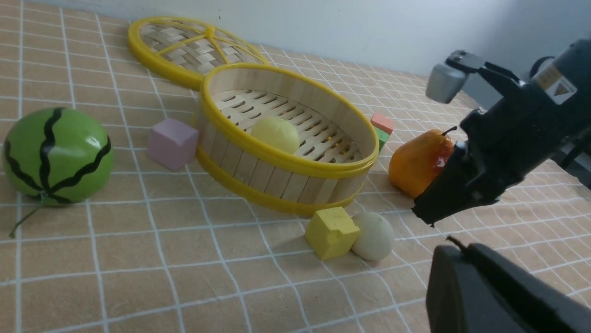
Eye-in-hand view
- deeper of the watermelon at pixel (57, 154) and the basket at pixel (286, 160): The basket.
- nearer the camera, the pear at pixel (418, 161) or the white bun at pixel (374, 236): The white bun.
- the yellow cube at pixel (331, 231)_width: 49 mm.
